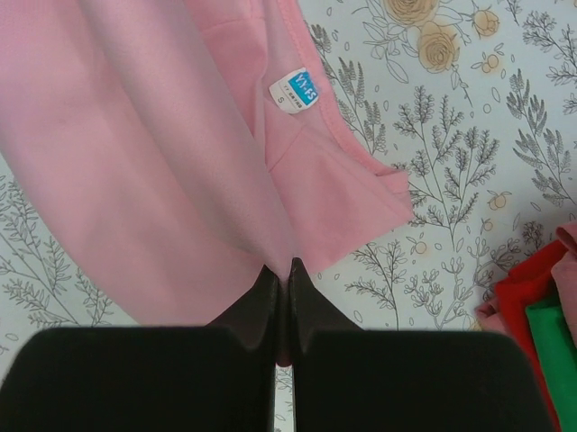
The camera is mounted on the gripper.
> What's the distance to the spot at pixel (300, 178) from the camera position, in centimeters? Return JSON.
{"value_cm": 23.5}
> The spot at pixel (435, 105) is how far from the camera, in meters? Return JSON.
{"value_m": 0.248}
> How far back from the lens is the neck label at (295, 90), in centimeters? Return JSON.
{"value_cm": 22.6}
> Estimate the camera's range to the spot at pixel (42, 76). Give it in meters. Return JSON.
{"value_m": 0.172}
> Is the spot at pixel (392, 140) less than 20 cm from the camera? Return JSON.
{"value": false}
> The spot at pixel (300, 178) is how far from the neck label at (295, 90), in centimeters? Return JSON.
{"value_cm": 5.6}
